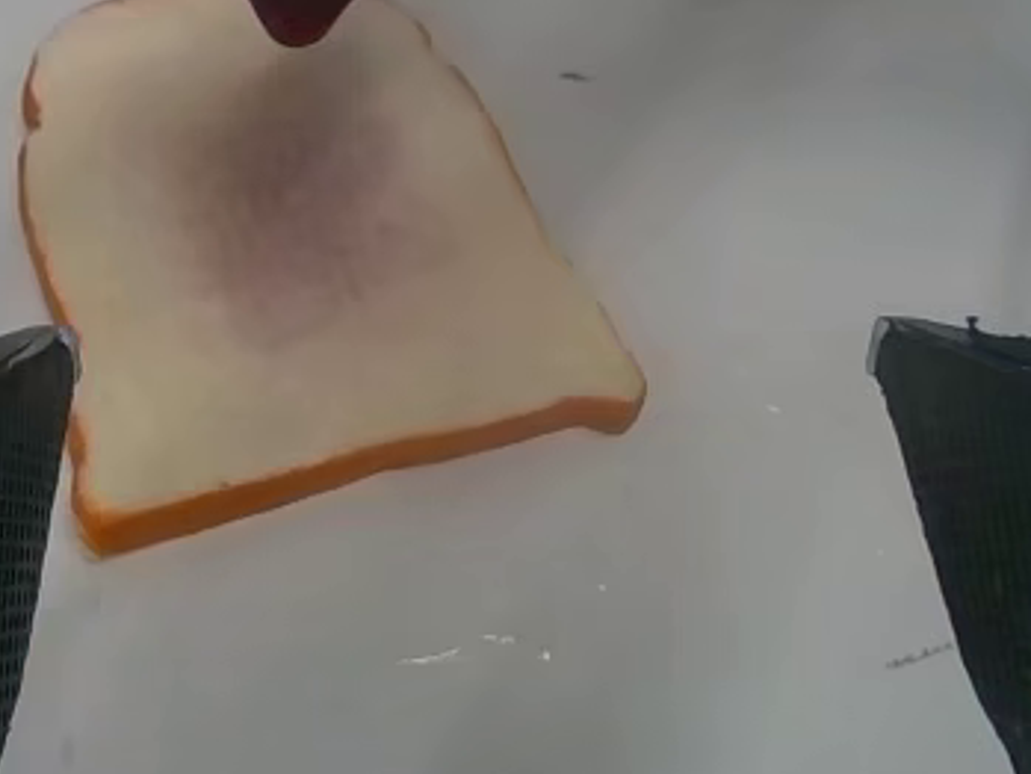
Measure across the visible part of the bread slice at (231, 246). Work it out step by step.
Physical size ~ 10.1 cm
Edge pixels: (44, 292), (518, 177)
Size in the image = sqrt((518 - 44)**2 + (292 - 177)**2) = 488 px
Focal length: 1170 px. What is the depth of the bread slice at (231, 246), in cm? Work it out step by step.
Distance from the camera = focal length * physical size / size in the image = 1170 * 10.1 / 488 = 24.2 cm
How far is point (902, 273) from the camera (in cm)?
26.5
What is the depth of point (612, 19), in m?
0.312
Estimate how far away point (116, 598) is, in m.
0.202
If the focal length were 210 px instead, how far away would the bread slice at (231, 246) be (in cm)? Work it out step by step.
Distance from the camera = focal length * physical size / size in the image = 210 * 10.1 / 488 = 4.3 cm
